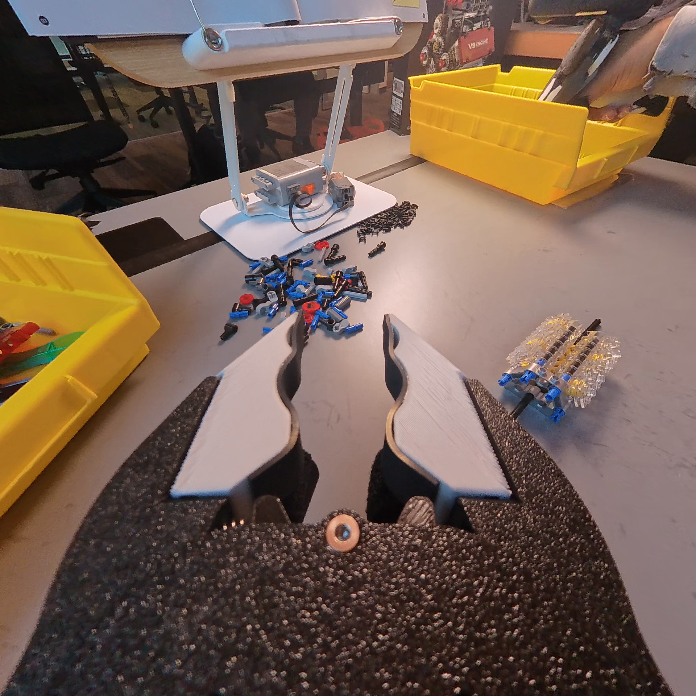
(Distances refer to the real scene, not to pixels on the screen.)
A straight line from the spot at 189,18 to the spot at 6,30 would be 199.3 centimetres long.
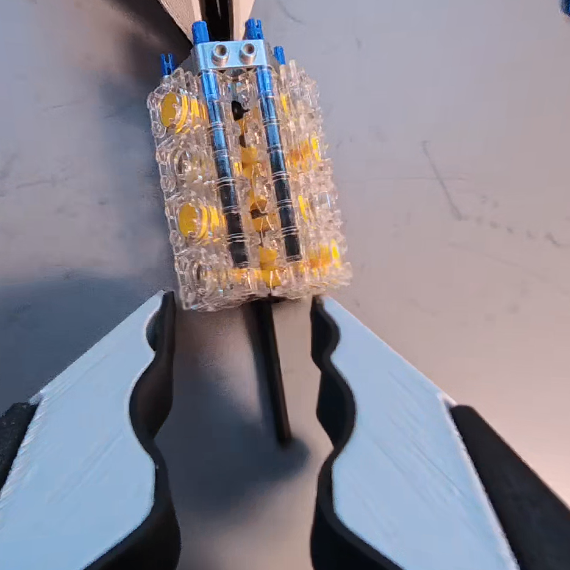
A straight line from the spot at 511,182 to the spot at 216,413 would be 13.4 centimetres long.
